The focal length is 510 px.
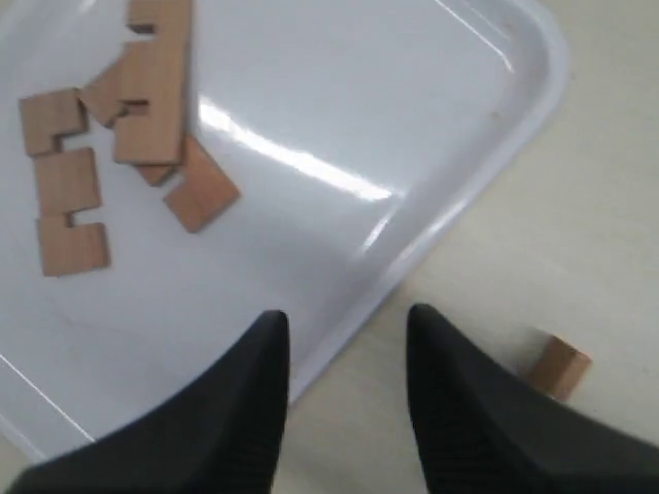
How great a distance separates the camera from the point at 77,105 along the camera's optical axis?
0.207 metres

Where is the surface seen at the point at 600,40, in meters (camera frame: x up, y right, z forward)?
(0.071, 0.105, 0.197)

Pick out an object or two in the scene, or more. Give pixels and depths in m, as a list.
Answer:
- table stick (559, 367): 0.184 m
- tray (413, 124): 0.201 m

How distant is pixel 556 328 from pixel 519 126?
8.0 centimetres

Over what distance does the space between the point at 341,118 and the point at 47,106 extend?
119 millimetres

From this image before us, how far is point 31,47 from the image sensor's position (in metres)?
0.213

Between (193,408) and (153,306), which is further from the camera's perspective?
(153,306)

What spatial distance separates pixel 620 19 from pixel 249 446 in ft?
0.664

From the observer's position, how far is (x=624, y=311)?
19.7 centimetres

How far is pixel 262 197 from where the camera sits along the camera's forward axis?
20.6 centimetres

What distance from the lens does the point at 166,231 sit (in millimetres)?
209

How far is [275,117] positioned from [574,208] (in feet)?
0.401

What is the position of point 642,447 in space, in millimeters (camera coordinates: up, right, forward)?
(-26, 37, 61)

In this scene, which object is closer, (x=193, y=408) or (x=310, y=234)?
(x=193, y=408)

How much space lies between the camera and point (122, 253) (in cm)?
21.0

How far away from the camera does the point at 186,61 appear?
0.205 m

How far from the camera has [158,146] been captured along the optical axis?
19.9 centimetres

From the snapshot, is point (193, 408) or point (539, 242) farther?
point (539, 242)
